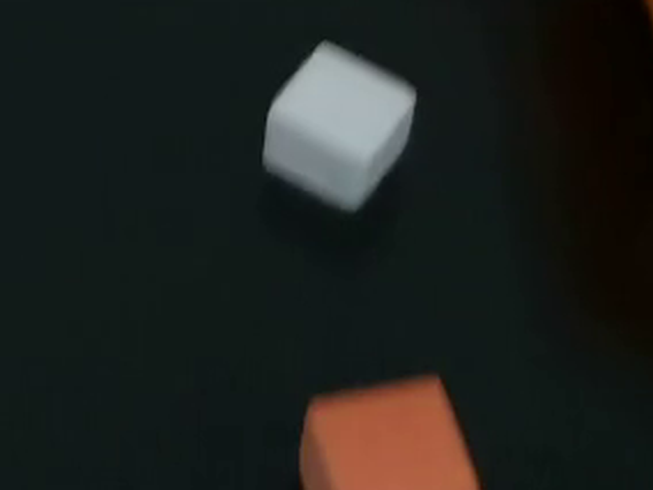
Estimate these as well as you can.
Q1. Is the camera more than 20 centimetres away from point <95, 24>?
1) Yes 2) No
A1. 1)

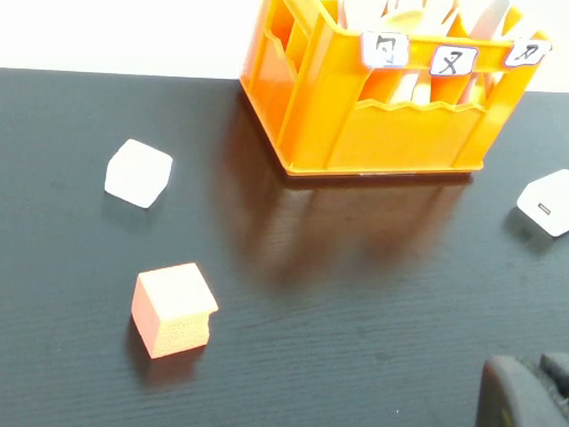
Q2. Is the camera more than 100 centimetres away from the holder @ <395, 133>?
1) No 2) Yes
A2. 1)

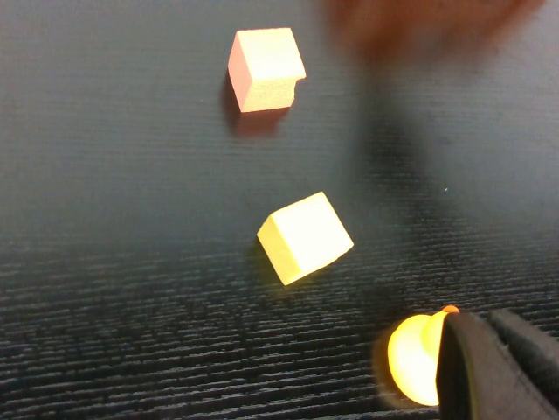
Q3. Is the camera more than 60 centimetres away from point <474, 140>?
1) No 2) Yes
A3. 1)

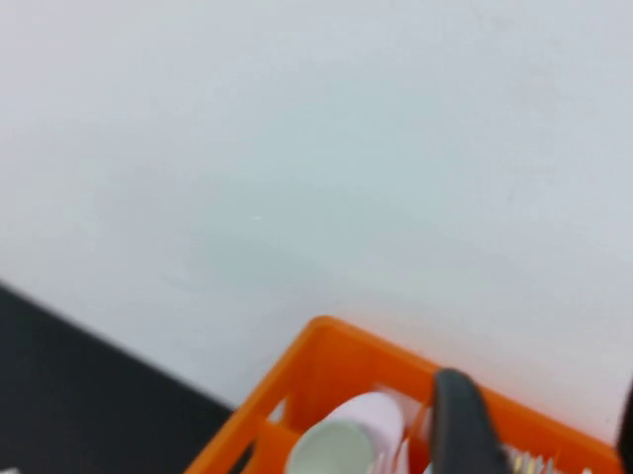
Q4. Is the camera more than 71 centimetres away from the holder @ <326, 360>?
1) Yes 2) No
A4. 2)

